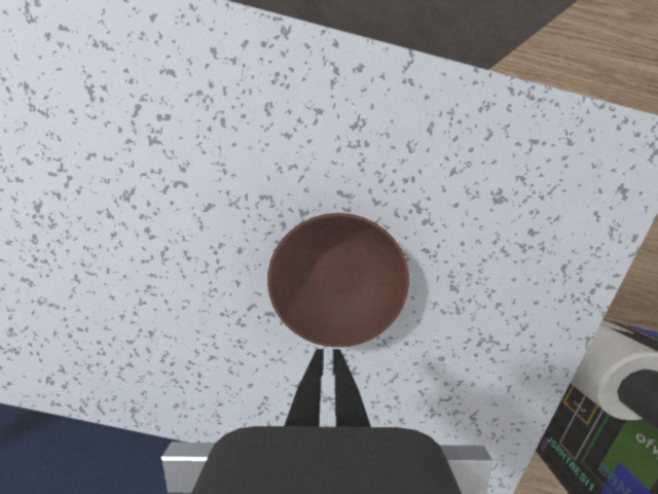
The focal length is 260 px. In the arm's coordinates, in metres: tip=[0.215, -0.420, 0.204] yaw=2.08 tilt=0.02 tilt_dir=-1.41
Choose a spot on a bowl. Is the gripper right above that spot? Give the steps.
Bowl: pixel (337, 280)
Going straight down, the gripper lands at: (330, 274)
Offset right in the image ≈ 0.008 m
Offset up in the image ≈ -0.007 m
Image right, in the arm's axes = (cos(yaw), sin(yaw)) = (cos(2.08), sin(2.08)) = (-0.487, 0.873)
Image up, in the arm's axes = (-sin(yaw), cos(yaw)) = (-0.873, -0.487)
Move = offset right * image right + offset up * image up = 0.008 * (-0.487, 0.873) + (-0.007) * (-0.873, -0.487) = (0.002, 0.010) m
Target = tip + move = (0.215, -0.420) + (0.002, 0.010) = (0.217, -0.410) m
Length of the move = sqrt(0.002^2 + 0.010^2) = 0.010 m
Lined up (within 0.02 m)? 0.010 < 0.02, so yes
